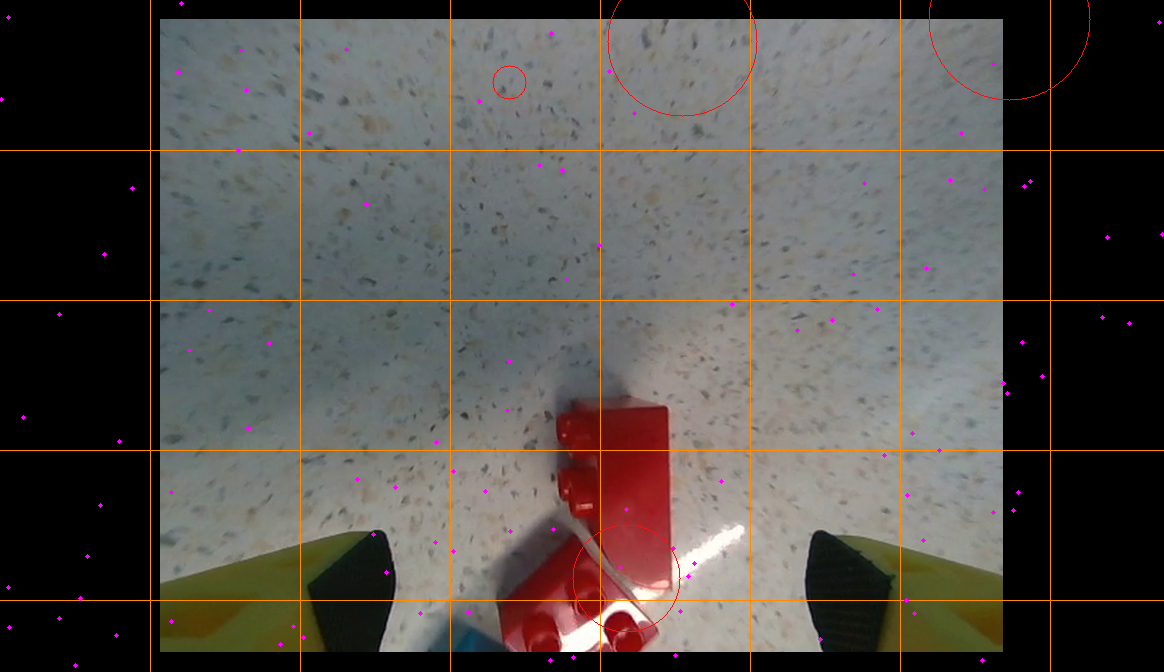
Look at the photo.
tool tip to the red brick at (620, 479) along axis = 4.2 centimeters
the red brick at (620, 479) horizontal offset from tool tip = right by 0.5 centimeters
